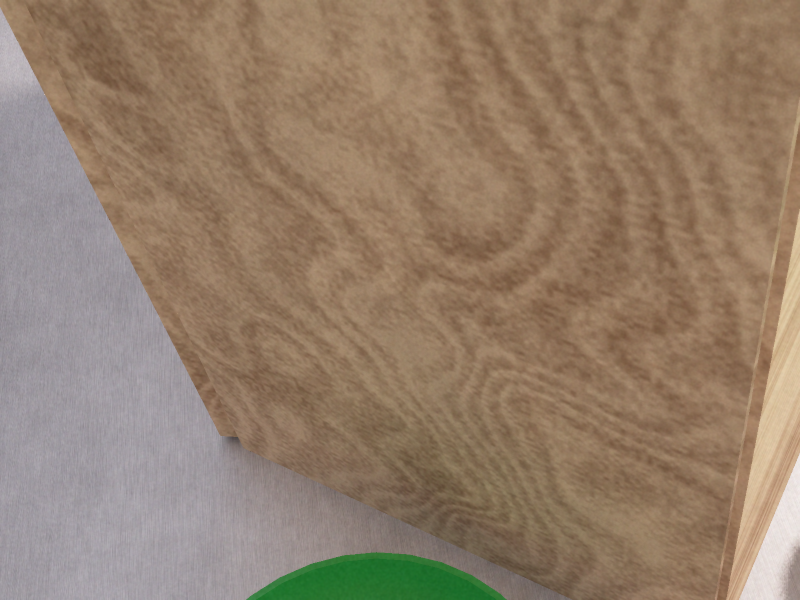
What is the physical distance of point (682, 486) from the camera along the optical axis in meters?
0.388

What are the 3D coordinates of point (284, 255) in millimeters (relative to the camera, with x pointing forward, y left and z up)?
(411, 42, 16)

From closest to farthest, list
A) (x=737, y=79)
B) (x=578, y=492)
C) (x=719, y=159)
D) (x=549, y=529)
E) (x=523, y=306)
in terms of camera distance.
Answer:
1. (x=737, y=79)
2. (x=719, y=159)
3. (x=523, y=306)
4. (x=578, y=492)
5. (x=549, y=529)

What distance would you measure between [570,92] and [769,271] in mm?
68

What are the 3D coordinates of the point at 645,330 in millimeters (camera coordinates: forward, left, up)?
(331, -71, -9)

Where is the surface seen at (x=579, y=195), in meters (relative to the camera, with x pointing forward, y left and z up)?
(0.301, -0.047, 0.028)

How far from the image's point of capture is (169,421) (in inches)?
24.00

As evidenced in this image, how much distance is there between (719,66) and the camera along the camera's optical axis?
0.804 ft

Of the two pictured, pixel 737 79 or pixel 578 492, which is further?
pixel 578 492

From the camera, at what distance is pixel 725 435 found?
35.1 cm

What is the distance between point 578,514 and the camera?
446mm

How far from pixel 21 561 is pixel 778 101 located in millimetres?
458

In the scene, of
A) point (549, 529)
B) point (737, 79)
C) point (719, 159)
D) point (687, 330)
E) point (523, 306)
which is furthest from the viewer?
point (549, 529)

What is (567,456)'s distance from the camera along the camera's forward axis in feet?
1.361

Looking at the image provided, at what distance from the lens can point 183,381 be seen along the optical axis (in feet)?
2.050

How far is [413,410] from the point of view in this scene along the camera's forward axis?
45.3 centimetres

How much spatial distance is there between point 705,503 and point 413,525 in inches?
7.56

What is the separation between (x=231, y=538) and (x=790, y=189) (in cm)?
37.1

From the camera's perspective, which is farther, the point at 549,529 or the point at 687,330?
the point at 549,529

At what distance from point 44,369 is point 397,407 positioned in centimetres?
27.3

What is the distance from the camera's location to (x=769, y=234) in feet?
0.904

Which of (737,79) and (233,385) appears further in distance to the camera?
(233,385)

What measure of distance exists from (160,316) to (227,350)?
3.7 cm
